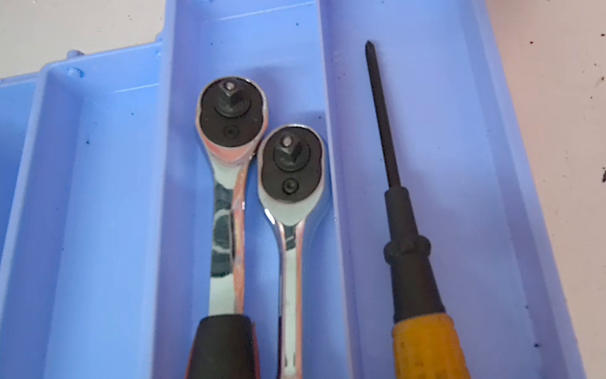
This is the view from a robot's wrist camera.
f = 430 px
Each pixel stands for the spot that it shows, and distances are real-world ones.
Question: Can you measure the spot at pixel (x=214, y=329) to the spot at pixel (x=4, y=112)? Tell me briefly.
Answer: Best guess: 23.8 cm.

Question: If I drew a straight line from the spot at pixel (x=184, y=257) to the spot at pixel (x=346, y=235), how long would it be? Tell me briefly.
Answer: Somewhere around 5.6 cm.

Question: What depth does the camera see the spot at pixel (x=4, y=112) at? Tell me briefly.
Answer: The spot at pixel (x=4, y=112) sits about 30.0 cm away.

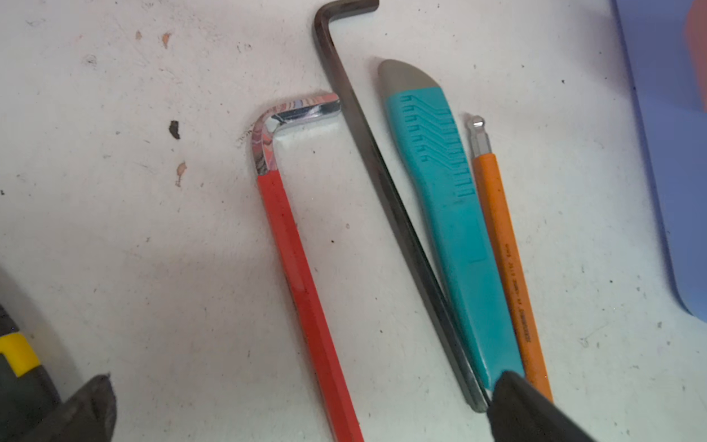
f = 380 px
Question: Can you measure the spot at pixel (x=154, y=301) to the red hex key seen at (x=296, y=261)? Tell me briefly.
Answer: Best guess: 5.9 cm.

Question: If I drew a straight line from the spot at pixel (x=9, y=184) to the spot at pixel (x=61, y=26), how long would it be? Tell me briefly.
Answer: Somewhere around 7.1 cm.

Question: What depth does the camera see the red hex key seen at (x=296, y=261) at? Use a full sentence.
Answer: The red hex key seen at (x=296, y=261) sits about 16.1 cm away.

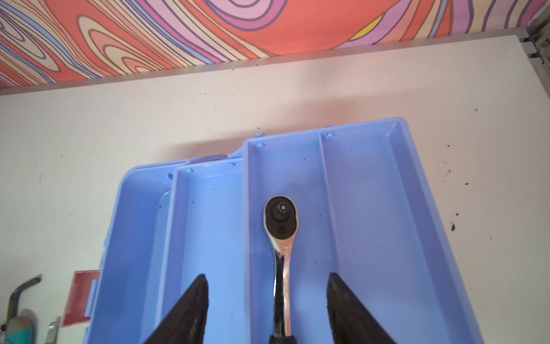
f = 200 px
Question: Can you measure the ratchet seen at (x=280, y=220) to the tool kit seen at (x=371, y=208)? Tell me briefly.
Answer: Best guess: 7.1 cm.

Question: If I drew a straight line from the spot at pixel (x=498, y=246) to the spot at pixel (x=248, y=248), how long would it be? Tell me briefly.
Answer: Somewhere around 27.0 cm.

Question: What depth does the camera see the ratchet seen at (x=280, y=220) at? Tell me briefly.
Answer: The ratchet seen at (x=280, y=220) sits about 14.5 cm away.

